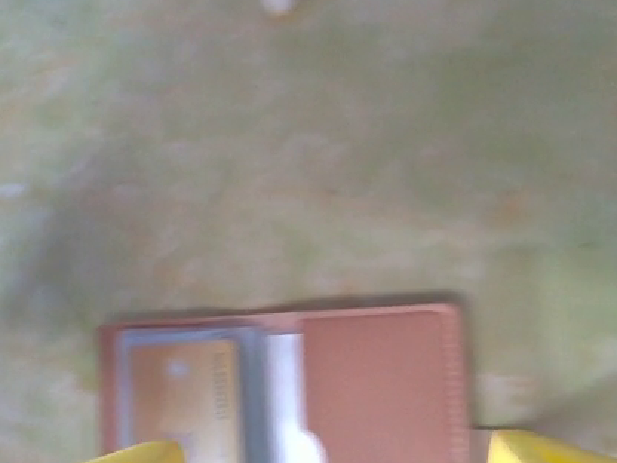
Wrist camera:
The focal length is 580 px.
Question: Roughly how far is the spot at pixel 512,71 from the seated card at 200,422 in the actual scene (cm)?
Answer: 17.5 centimetres

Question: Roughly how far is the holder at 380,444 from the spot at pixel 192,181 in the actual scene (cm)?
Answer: 13.1 centimetres

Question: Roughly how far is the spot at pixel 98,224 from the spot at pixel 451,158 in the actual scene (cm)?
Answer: 16.6 centimetres

